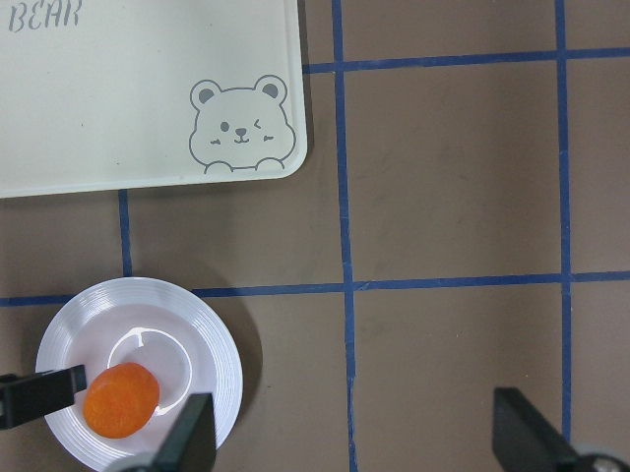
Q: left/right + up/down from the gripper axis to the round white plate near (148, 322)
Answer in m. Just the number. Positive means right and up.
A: (-0.198, -0.074)
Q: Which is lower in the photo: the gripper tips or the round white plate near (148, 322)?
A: the gripper tips
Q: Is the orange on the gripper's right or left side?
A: left
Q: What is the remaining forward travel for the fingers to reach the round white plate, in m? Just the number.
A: 0.335
